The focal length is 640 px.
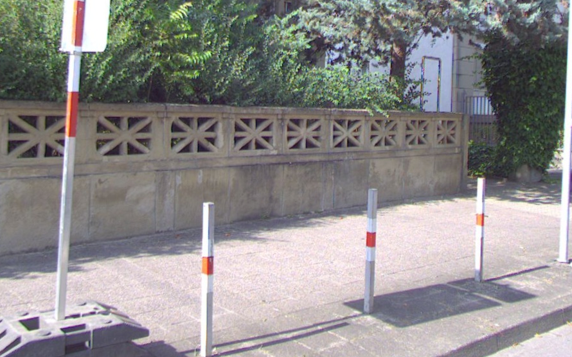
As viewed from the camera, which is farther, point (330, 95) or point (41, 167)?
point (330, 95)

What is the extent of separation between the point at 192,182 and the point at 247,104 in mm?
1951

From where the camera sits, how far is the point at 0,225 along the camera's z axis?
18.4 ft

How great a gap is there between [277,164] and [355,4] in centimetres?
266

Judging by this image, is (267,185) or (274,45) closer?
(267,185)

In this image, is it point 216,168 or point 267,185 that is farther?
point 267,185

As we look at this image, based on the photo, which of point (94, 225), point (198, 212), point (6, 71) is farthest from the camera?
point (198, 212)

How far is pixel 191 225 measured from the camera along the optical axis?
7.20 metres

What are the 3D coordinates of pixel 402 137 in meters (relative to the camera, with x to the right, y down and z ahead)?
(1.82, -0.64, 10.22)

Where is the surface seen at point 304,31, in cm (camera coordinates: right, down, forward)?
(28, -227, 1009)

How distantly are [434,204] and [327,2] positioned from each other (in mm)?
3317

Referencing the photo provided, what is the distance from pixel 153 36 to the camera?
284 inches

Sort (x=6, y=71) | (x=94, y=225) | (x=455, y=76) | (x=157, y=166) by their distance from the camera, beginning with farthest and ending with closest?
(x=455, y=76) → (x=157, y=166) → (x=94, y=225) → (x=6, y=71)

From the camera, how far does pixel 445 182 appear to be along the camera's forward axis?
11.2 m

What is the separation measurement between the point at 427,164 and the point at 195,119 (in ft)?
15.2

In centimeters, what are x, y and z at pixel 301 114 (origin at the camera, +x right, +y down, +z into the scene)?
(20, -82, 847)

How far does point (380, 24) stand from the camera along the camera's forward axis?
915 centimetres

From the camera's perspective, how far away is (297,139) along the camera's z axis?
850 cm

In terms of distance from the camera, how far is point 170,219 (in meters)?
7.04

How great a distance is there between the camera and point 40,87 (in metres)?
5.91

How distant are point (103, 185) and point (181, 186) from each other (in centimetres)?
100

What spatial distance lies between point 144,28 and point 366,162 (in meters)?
3.92

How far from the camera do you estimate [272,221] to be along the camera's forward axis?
789cm
